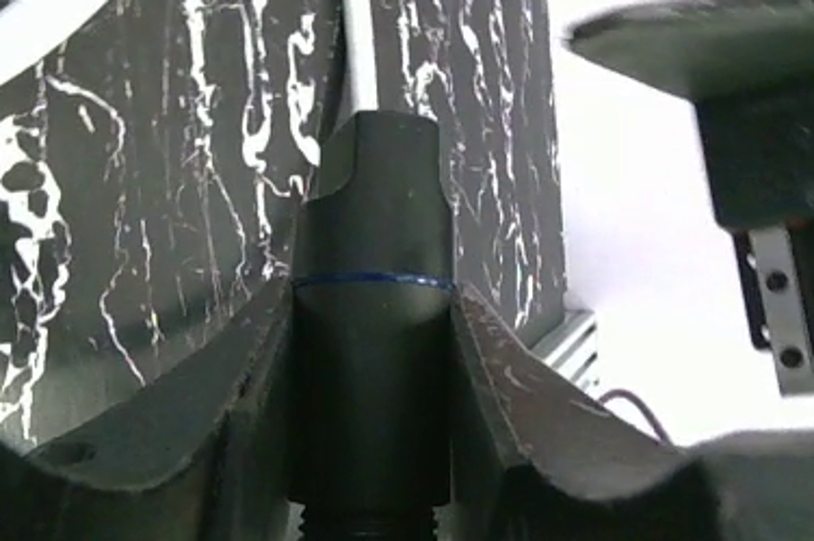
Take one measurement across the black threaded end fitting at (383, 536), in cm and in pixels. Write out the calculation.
Actual span: about 1.8 cm
Endpoints: (301, 535), (433, 538)
Apparent span = sqrt((433 - 301)^2 + (538 - 535)^2) = 132 px
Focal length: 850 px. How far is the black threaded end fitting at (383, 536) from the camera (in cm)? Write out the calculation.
Distance = focal length * actual span / apparent span = 850 * 1.8 / 132 = 11.6 cm
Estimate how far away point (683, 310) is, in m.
0.815
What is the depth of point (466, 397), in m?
0.102
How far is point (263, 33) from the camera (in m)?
0.405
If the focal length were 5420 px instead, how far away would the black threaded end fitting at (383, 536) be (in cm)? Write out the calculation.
Distance = focal length * actual span / apparent span = 5420 * 1.8 / 132 = 73.9 cm
